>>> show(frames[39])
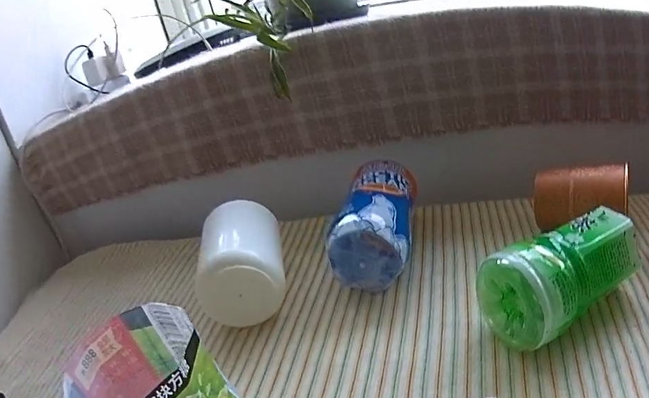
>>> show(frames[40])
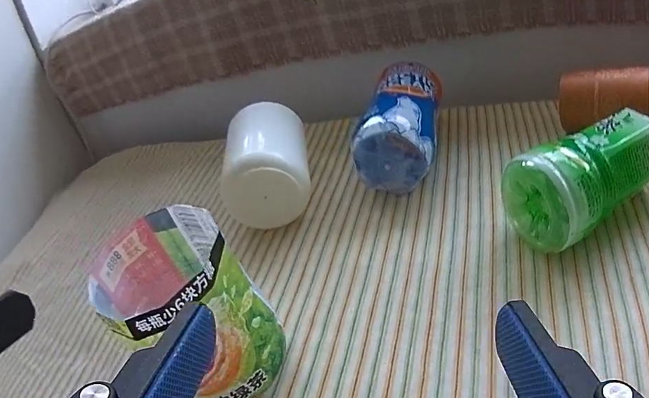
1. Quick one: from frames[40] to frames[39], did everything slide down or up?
Down.
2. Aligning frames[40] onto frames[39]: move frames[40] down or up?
Down.
